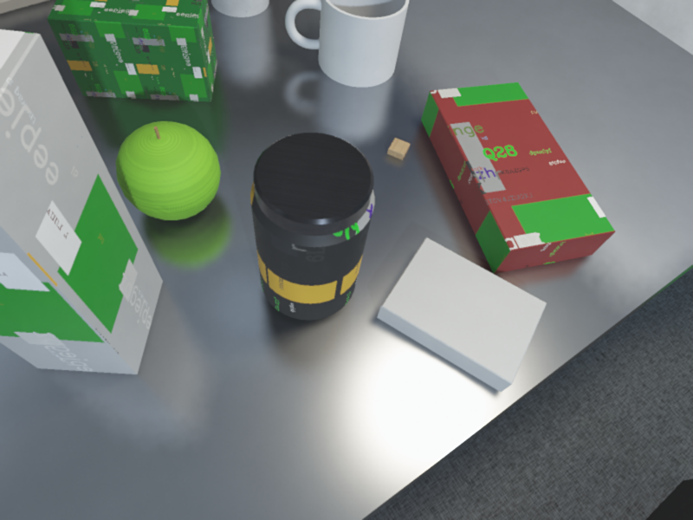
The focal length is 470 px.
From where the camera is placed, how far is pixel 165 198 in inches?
13.73

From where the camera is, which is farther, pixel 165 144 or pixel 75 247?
pixel 165 144

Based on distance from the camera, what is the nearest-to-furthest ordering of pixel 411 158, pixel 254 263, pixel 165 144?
pixel 165 144 → pixel 254 263 → pixel 411 158

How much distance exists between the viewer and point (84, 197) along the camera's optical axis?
23.5cm

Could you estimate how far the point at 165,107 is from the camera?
1.529 ft

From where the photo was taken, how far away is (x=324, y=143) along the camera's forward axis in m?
0.28

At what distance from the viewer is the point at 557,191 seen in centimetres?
40.5

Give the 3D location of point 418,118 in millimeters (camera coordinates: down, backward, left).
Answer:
(-150, -493, -76)

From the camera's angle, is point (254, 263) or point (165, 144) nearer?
point (165, 144)

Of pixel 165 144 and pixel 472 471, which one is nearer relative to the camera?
pixel 165 144

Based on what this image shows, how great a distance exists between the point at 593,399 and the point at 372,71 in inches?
35.83

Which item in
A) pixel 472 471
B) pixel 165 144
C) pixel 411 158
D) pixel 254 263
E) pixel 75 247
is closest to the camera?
pixel 75 247

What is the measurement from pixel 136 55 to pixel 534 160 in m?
0.38

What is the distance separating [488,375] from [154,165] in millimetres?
286

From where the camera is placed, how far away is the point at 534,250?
0.38 m

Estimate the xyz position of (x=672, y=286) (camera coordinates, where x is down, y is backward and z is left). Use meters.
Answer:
(0.069, -1.220, -0.852)

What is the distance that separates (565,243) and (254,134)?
301mm

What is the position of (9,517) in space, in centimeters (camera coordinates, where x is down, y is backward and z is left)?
(15.3, -27.7, 20.1)

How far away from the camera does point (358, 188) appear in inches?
10.55

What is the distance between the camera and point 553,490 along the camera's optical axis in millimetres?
932

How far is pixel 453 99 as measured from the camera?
0.46m

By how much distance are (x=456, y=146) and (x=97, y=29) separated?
33.1 centimetres

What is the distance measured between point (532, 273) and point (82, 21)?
0.44m
